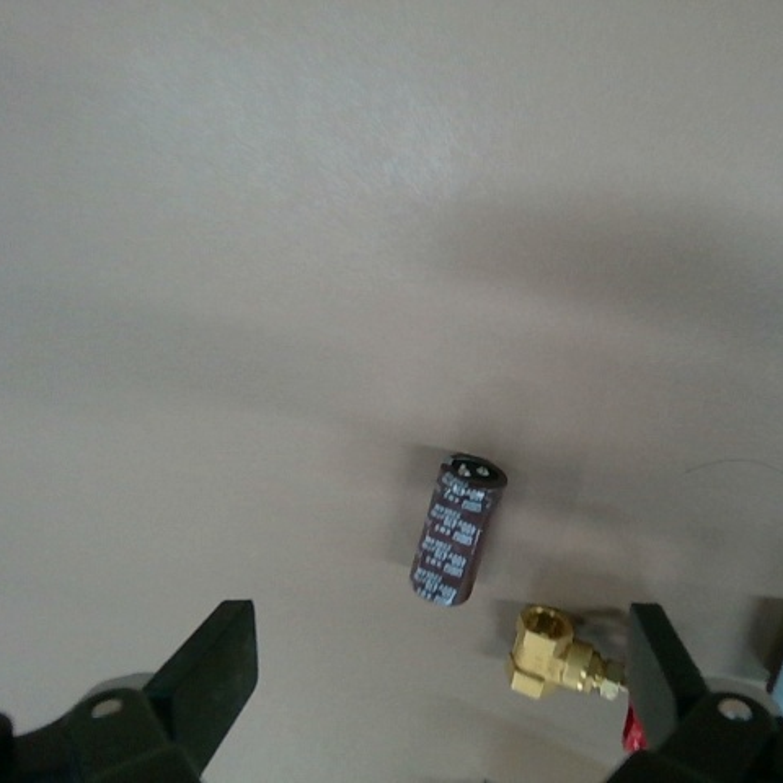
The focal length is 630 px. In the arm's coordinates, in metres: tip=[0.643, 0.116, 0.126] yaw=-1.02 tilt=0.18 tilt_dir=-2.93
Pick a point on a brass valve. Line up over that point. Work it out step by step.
Brass valve: at (550, 659)
Where the gripper would land: (470, 488)
Gap right in the image: about 0.034 m
Gap up in the image: about -0.088 m
Image right, in the arm's axes = (cos(yaw), sin(yaw)) = (cos(-1.02), sin(-1.02)) = (0.523, -0.852)
Image up, in the arm's axes = (-sin(yaw), cos(yaw)) = (0.852, 0.523)
Move = gap right * image right + gap up * image up = 0.034 * (0.523, -0.852) + (-0.088) * (0.852, 0.523) = (-0.057, -0.075) m
New position = tip + move = (0.643, 0.116) + (-0.057, -0.075) = (0.586, 0.041) m
Length of the move = sqrt((-0.057)^2 + (-0.075)^2) = 0.094 m
Lined up before the move (within 0.02 m)? 0.094 >= 0.02, so no
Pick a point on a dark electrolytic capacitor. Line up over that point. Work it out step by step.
Dark electrolytic capacitor: at (470, 485)
Where the gripper would land: (470, 488)
Gap right in the image: about 0.001 m
Gap up in the image: about 0.001 m
Image right, in the arm's axes = (cos(yaw), sin(yaw)) = (cos(-1.02), sin(-1.02)) = (0.523, -0.852)
Image up, in the arm's axes = (-sin(yaw), cos(yaw)) = (0.852, 0.523)
Move = gap right * image right + gap up * image up = 0.001 * (0.523, -0.852) + 0.001 * (0.852, 0.523) = (0.001, 0.000) m
New position = tip + move = (0.643, 0.116) + (0.001, 0.000) = (0.644, 0.116) m
Length of the move = sqrt(0.001^2 + 0.000^2) = 0.001 m
Lined up before the move (within 0.02 m)? 0.001 < 0.02, so yes
